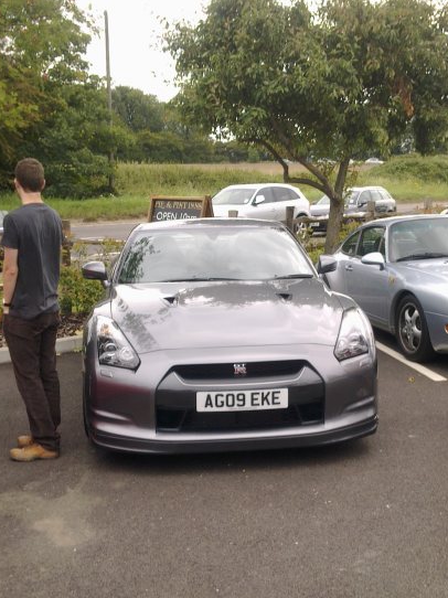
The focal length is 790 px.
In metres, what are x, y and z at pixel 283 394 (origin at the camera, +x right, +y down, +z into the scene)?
(0.34, 0.54, 4.51)

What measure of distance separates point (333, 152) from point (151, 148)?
6845 centimetres

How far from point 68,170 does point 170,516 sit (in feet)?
119

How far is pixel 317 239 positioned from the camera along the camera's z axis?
16880 millimetres

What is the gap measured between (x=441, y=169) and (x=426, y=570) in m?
65.3

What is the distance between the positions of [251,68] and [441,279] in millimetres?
5068

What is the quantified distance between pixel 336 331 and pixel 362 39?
300 inches

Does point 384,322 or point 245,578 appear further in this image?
point 384,322

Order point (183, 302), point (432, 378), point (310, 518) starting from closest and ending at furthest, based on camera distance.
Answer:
point (310, 518)
point (183, 302)
point (432, 378)

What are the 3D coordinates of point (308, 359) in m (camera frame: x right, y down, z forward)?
(0.49, 0.35, 4.63)

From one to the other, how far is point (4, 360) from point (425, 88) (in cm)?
761

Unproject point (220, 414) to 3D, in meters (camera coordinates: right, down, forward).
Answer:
(-0.02, 0.65, 4.48)

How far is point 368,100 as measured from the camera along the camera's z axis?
11.8m

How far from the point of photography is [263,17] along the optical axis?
36.0 feet

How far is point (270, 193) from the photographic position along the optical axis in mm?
24629

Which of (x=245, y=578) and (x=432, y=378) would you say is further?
(x=432, y=378)

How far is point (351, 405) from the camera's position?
4.68 metres

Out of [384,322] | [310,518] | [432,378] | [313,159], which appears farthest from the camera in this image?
[313,159]

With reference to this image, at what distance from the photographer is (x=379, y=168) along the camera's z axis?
64.9 meters

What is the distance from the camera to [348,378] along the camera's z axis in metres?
4.66

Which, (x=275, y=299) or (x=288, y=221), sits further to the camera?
(x=288, y=221)

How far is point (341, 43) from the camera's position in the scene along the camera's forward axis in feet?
36.6

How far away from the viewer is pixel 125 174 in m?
44.5
